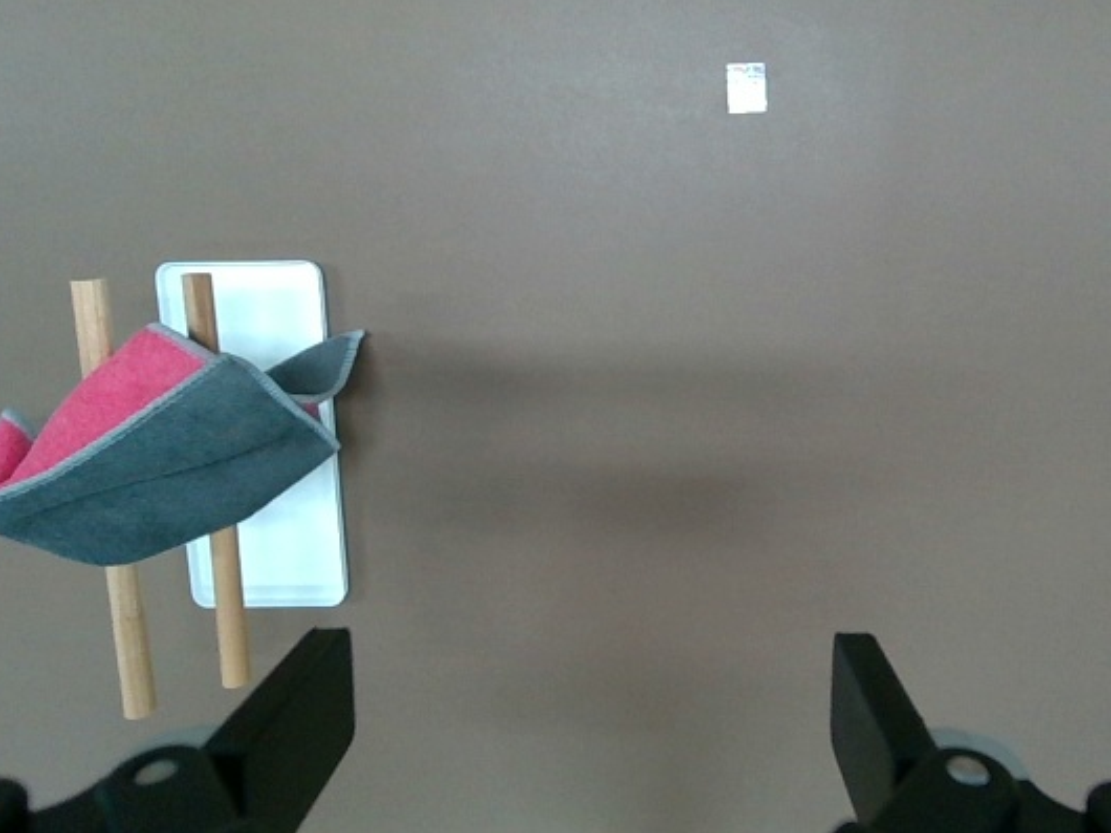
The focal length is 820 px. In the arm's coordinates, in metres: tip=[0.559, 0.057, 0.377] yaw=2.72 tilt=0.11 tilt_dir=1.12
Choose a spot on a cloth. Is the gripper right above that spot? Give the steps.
Cloth: pixel (177, 437)
Where the gripper would land: (634, 320)
Error right in the picture ≈ -0.227 m
Error up in the picture ≈ -0.028 m
Picture right, in the arm's axes = (cos(yaw), sin(yaw)) = (cos(2.72), sin(2.72)) = (-0.912, 0.409)
Picture up, in the arm's axes = (-sin(yaw), cos(yaw)) = (-0.409, -0.912)
Move = error right * picture right + error up * picture up = -0.227 * (-0.912, 0.409) + (-0.028) * (-0.409, -0.912) = (0.218, -0.067) m
Target = tip + move = (0.559, 0.057) + (0.218, -0.067) = (0.777, -0.010) m
Distance to move = sqrt(0.218^2 + (-0.067)^2) = 0.228 m
Lined up (within 0.02 m)? 0.228 >= 0.02, so no
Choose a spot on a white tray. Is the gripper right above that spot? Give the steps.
White tray: pixel (271, 301)
Where the gripper would land: (634, 320)
Error right in the picture ≈ -0.239 m
Error up in the picture ≈ 0.020 m
Picture right, in the arm's axes = (cos(yaw), sin(yaw)) = (cos(2.72), sin(2.72)) = (-0.912, 0.409)
Picture up, in the arm's axes = (-sin(yaw), cos(yaw)) = (-0.409, -0.912)
Move = error right * picture right + error up * picture up = -0.239 * (-0.912, 0.409) + 0.020 * (-0.409, -0.912) = (0.210, -0.116) m
Target = tip + move = (0.559, 0.057) + (0.210, -0.116) = (0.769, -0.059) m
Distance to move = sqrt(0.210^2 + (-0.116)^2) = 0.240 m
Lined up (within 0.02 m)? 0.240 >= 0.02, so no
